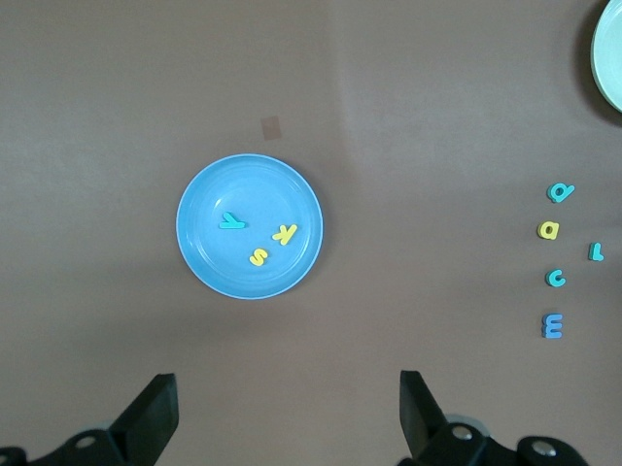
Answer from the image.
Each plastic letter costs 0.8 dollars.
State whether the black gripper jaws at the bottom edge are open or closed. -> Open.
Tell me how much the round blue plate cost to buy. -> Can't tell from the photo.
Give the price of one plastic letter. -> One plastic letter costs 0.8 dollars.
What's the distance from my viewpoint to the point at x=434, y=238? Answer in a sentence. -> From the viewpoint of this photo, the point at x=434, y=238 is 0.537 m away.
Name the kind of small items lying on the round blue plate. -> Small colourful letters are lying on the blue plate.
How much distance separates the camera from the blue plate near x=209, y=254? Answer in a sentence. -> The estimated depth of the blue plate near x=209, y=254 from the camera is 0.529 m.
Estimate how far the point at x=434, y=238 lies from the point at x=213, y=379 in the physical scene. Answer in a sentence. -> The point at x=213, y=379 and the point at x=434, y=238 sit about 0.386 m from each other.
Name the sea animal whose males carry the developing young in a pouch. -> Male seahorses carry the developing young in a pouch.
